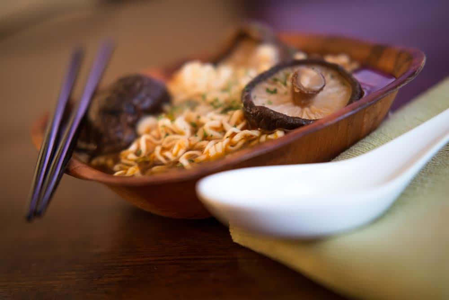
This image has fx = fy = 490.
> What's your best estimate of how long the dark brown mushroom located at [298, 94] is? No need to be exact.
A ruler laid along the dark brown mushroom located at [298, 94] would read about 5 cm.
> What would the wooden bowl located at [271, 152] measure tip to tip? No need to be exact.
The real-world length of the wooden bowl located at [271, 152] comes to approximately 15 cm.
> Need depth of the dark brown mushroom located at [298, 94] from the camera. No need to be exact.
The depth of the dark brown mushroom located at [298, 94] is 22 cm.
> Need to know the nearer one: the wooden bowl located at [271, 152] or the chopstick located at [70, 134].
Between the wooden bowl located at [271, 152] and the chopstick located at [70, 134], the one closer to the camera is the wooden bowl.
